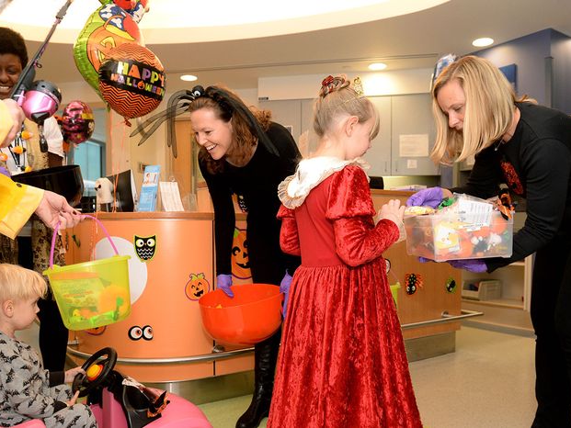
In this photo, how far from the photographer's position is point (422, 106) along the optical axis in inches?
240

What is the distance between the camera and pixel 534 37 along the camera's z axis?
4.84 m

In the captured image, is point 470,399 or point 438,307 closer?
point 470,399

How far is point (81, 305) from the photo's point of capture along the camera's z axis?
5.69ft

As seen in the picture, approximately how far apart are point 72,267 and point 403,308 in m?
2.15

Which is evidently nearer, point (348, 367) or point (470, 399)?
point (348, 367)

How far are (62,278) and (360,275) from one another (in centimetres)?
92

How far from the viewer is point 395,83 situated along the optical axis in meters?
6.18

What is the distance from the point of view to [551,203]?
1517 mm

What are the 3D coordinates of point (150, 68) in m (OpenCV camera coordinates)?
(-0.58, -0.63, 2.34)

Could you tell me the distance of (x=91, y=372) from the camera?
5.51 ft

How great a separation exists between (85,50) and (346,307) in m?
1.61

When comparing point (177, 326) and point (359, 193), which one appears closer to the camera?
point (359, 193)

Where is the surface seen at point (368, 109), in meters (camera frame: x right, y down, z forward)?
(0.26, -0.32, 1.68)

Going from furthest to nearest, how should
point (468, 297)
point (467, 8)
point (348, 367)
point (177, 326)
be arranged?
1. point (468, 297)
2. point (467, 8)
3. point (177, 326)
4. point (348, 367)

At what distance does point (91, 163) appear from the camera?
13121mm

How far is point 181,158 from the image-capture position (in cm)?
772

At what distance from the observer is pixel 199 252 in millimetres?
2603

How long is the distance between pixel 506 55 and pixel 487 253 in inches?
166

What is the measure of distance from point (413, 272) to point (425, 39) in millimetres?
2749

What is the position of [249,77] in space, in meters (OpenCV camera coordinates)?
(-0.44, -1.66, 6.60)

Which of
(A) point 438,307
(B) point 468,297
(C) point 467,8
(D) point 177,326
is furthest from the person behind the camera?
(B) point 468,297

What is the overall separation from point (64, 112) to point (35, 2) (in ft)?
10.7
